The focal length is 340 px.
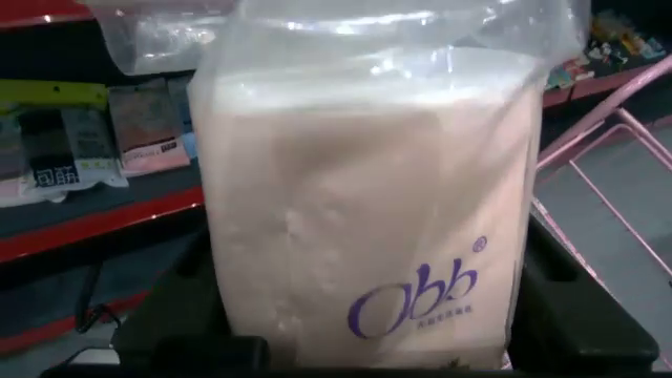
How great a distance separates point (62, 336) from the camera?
95.4 cm

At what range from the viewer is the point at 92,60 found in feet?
2.202

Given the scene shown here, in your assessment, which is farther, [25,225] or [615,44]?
[615,44]

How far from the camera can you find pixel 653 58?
103.3 cm

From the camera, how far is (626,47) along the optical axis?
1.042 meters

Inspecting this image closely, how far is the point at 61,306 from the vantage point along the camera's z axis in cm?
90.3

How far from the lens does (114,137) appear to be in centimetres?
66.0

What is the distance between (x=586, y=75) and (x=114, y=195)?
1.179 m

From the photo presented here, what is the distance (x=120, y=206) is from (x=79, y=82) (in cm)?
27.7

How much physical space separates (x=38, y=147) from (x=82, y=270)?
0.482 metres

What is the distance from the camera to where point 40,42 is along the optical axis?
0.625m

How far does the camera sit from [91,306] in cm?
92.7

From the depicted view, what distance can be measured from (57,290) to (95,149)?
526 mm

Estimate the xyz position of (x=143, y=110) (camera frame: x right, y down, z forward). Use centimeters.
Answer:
(-37.1, -15.3, 68.0)

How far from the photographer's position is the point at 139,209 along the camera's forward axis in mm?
650

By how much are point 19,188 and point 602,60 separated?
1.423m

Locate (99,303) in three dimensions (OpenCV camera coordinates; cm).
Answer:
(-62.7, 31.1, 93.1)

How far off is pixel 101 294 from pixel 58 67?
0.598m

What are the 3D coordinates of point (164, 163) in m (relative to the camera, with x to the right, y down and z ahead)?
(-0.313, -0.047, 0.646)

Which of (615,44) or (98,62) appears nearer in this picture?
(98,62)

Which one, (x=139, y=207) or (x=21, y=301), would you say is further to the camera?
(x=21, y=301)
